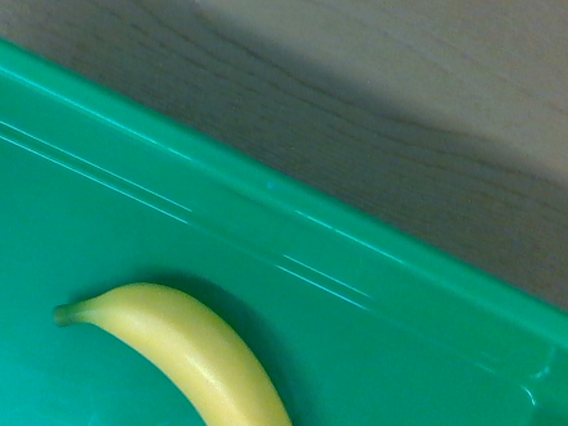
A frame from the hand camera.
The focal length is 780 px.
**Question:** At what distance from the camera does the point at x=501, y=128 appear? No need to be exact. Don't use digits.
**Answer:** forty-two centimetres

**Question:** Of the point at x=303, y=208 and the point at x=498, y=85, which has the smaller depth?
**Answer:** the point at x=303, y=208

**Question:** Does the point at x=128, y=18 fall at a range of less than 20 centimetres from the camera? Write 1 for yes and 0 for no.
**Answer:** 0

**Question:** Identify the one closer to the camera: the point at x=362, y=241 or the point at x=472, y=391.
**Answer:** the point at x=362, y=241

